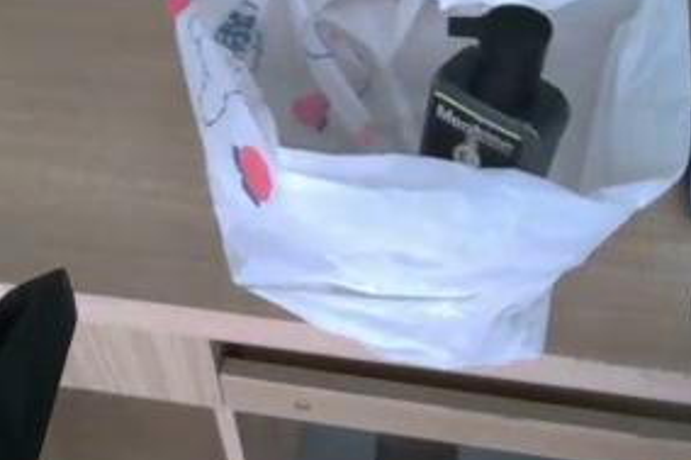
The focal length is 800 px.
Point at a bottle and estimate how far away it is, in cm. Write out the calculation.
Pixel: (497, 113)
Edge pixels: (440, 73), (566, 100)
Size in pixels = sqrt((566 - 440)^2 + (100 - 73)^2) = 129 px
Physical size ≈ 6.1 cm
Distance = focal length * physical size / size in pixels = 800 * 6.1 / 129 = 37.8 cm
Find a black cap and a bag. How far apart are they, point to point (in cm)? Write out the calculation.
Black cap: pixel (514, 30), depth ≈ 35.2 cm
Bag: pixel (412, 249), depth ≈ 35.7 cm
Gap across the image ≈ 10.7 cm
Depth gap = 35.7 - 35.2 = 0.5 cm
Distance = sqrt(gap across the image^2 + depth gap^2) = sqrt(10.7^2 + 0.5^2) = 10.7 cm
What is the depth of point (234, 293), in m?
0.433
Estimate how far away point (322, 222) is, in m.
0.353
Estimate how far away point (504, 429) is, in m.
0.530
